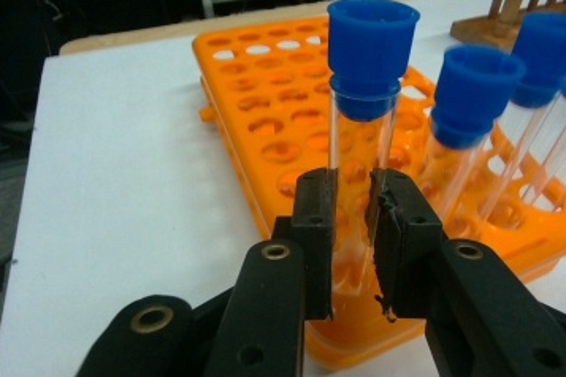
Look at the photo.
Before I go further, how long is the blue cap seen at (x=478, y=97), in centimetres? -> Probably 2.0 centimetres.
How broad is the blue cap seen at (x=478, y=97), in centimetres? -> Probably around 1.3 centimetres.
